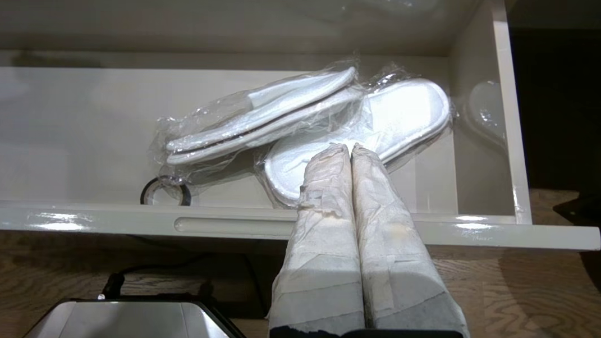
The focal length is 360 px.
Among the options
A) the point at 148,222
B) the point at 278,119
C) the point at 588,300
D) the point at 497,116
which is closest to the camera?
the point at 148,222

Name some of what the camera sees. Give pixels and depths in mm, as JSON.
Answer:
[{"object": "bagged slippers", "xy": [305, 115], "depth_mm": 422}]

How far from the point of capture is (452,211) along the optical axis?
0.45m

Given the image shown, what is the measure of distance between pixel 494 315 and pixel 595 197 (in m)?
0.32

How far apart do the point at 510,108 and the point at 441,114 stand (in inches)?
5.02

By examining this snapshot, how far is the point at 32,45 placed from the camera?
570mm

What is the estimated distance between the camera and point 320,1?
438 millimetres

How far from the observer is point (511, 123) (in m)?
0.32

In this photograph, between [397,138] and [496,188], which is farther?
[397,138]

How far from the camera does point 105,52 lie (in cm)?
57.5

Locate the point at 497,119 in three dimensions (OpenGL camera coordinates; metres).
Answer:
(0.190, 0.048, -0.340)

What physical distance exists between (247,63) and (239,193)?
20.3cm

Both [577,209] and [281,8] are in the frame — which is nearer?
[281,8]

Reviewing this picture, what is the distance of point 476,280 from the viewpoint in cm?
78.6

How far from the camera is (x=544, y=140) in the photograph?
2.838 feet

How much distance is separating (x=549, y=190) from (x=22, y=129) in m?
1.04

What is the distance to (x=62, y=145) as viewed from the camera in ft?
1.74

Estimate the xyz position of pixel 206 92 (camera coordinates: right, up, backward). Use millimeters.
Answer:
(-138, 112, -543)
